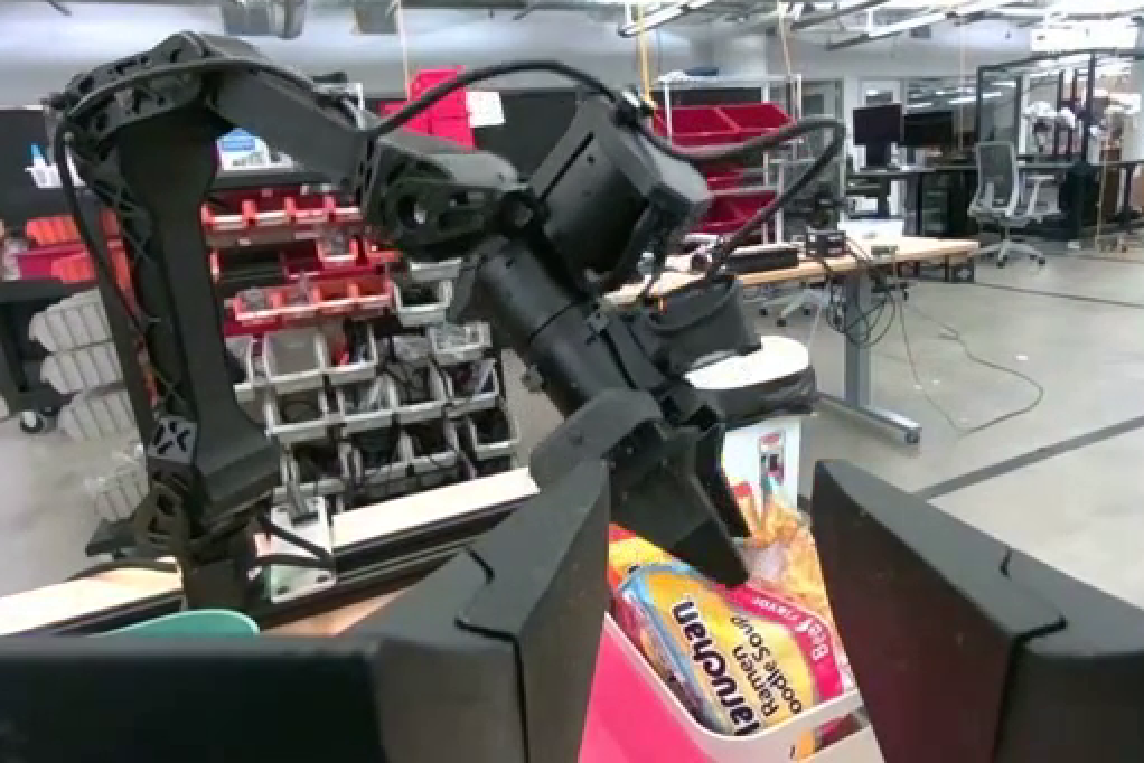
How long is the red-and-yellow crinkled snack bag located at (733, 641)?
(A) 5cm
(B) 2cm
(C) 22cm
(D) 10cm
(D) 10cm
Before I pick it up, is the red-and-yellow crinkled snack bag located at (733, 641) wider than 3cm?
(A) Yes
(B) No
(A) Yes
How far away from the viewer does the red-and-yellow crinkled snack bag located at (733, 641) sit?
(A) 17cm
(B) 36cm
(B) 36cm
